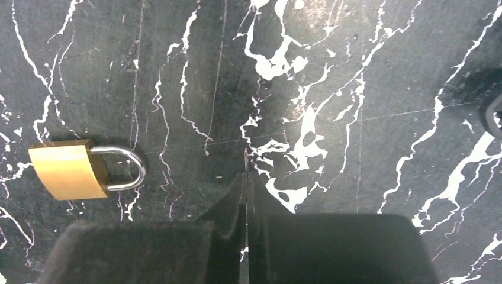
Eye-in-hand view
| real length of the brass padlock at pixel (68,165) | 2.2 inches. |
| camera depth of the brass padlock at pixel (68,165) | 5.4 inches. |
